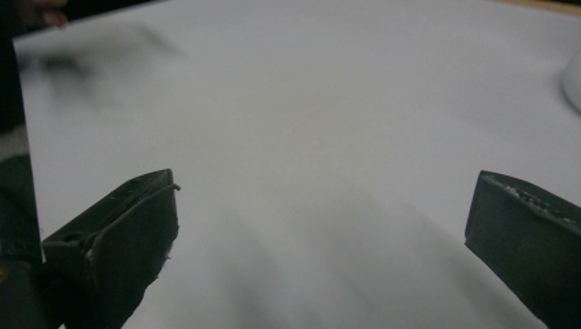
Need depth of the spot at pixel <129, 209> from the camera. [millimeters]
About 66 mm.
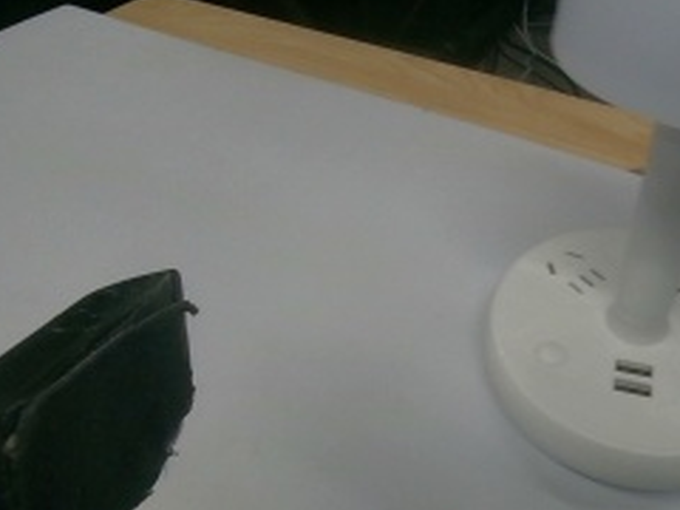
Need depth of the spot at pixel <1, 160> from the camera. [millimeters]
About 428 mm.
